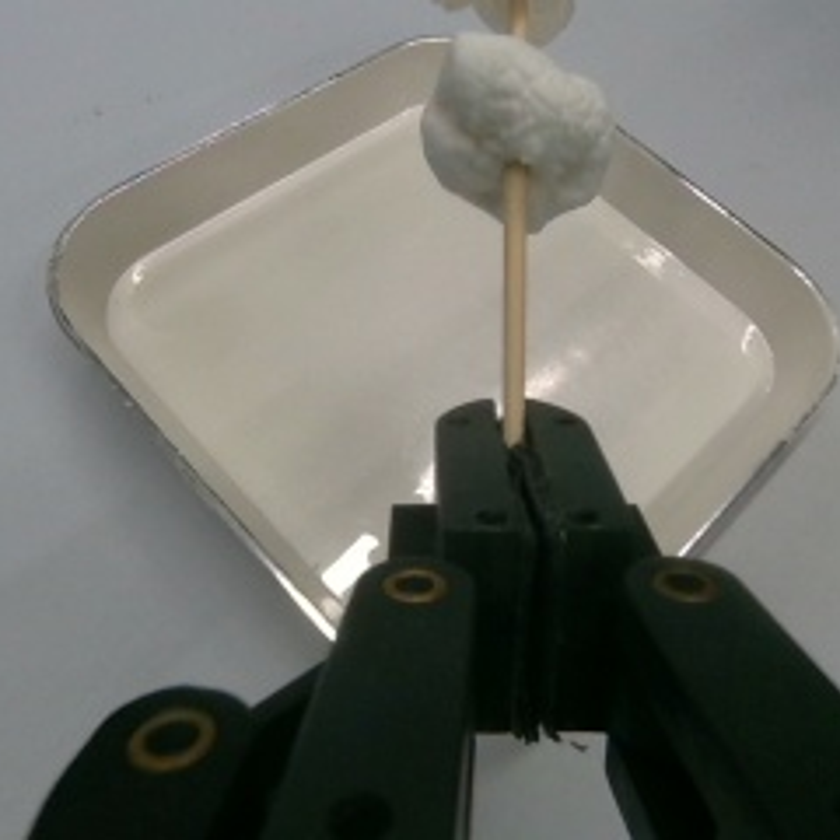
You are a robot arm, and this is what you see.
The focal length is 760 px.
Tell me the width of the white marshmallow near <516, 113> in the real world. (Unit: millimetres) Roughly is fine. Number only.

29

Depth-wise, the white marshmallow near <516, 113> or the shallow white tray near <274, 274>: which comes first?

white marshmallow

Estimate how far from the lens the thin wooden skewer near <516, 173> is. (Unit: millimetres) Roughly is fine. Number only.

112

